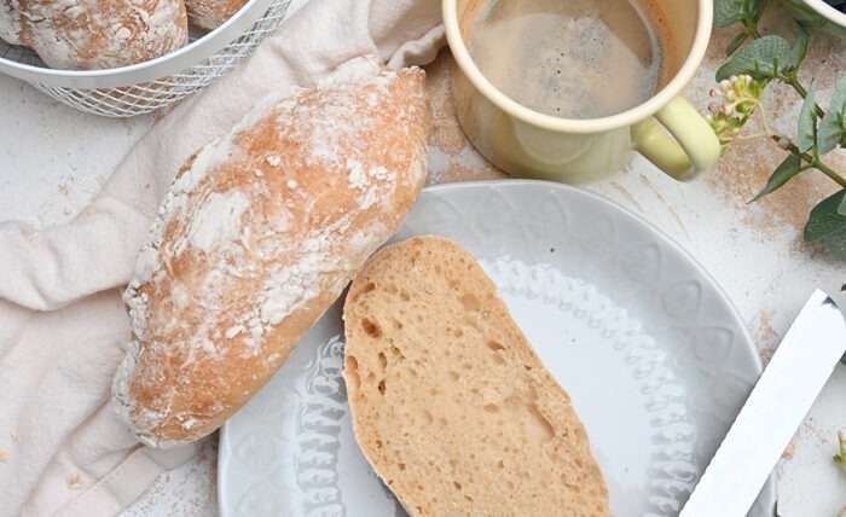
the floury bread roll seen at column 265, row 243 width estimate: 6.9 cm.
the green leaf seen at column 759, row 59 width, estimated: 1.5 cm.
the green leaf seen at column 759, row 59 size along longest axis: 3.0 cm.
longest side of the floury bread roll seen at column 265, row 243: 16.0 cm.
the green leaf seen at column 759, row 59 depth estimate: 55.7 cm.
